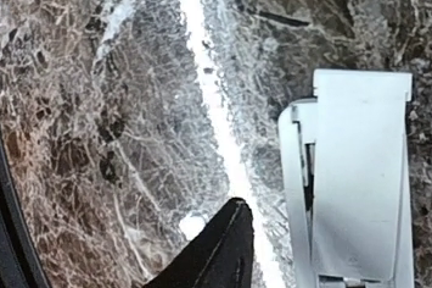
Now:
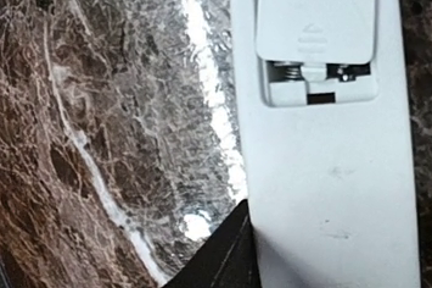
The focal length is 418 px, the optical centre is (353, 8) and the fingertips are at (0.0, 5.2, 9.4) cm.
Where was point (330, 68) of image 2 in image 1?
[363, 280]
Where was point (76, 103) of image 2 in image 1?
[152, 257]
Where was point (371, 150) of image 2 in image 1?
out of view
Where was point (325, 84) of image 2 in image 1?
[359, 284]
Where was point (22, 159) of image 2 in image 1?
[104, 287]
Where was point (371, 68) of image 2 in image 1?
[392, 282]
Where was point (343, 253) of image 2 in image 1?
out of view
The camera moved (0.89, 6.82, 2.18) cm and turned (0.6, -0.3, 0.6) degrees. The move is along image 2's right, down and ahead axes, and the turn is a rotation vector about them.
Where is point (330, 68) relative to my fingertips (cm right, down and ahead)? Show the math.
Same point in image 1: (363, 280)
Lens distortion: too large to triangulate
Depth by eye ≈ 8.3 cm
Right of the camera = (x − centre x) × depth ÷ focal length = (330 − 353) × 8.3 ÷ 418 = -0.5 cm
Down from the camera = (y − centre y) × depth ÷ focal length = (68 − 8) × 8.3 ÷ 418 = 1.2 cm
From the fingertips = (right, down, depth) − fingertips = (-0.5, 1.2, 8.3) − (0.0, 5.2, 9.4) = (-0.5, -4.0, -1.1) cm
Between the fingers? no
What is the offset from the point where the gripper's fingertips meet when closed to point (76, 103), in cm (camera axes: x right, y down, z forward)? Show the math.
Same point in image 1: (152, 257)
Lens distortion: too large to triangulate
Depth by eye ≈ 10.5 cm
Right of the camera ≈ -8.4 cm
Down from the camera ≈ 2.9 cm
From the fingertips = (right, down, depth) − fingertips = (-8.4, 2.9, 10.5) − (0.0, 5.2, 9.4) = (-8.4, -2.3, 1.1) cm
Between the fingers? no
